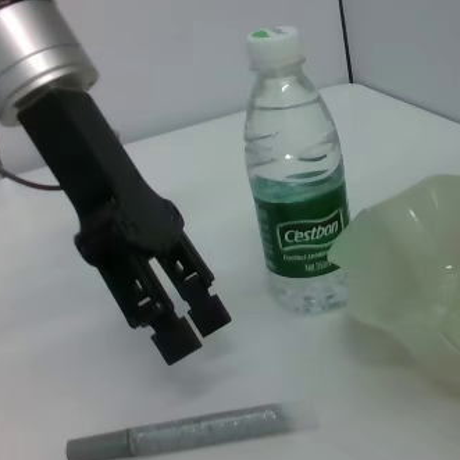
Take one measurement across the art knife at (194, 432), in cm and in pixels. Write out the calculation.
Real size ≈ 12.7 cm
Opposite edges: (67, 454), (310, 413)
Apparent size = sqrt((310 - 67)^2 + (454 - 413)^2) = 246 px
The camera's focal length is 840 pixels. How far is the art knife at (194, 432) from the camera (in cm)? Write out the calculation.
Depth = focal length * real size / apparent size = 840 * 12.7 / 246 = 43.4 cm
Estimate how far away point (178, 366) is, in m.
0.512
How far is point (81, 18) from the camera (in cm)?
85.5
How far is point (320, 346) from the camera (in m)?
0.511
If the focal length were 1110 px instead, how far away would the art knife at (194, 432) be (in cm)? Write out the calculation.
Depth = focal length * real size / apparent size = 1110 * 12.7 / 246 = 57.3 cm
